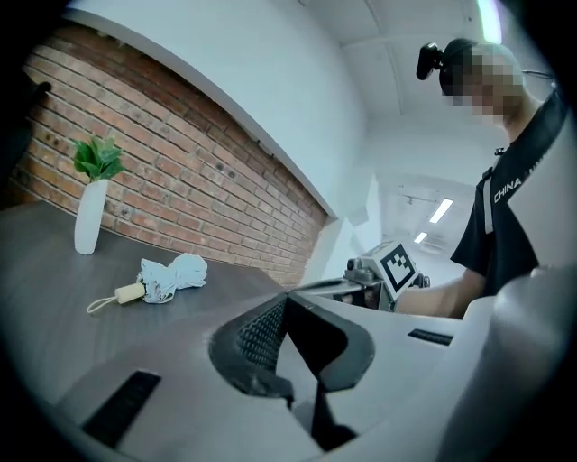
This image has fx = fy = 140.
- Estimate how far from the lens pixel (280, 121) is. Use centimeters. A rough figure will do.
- 59 centimeters.
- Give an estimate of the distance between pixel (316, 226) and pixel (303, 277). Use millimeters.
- 531 millimeters.
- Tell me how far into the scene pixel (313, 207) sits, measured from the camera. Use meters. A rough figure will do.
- 1.21 meters.
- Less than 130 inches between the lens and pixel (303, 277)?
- Yes.
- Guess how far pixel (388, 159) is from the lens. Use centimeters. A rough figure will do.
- 128 centimeters.
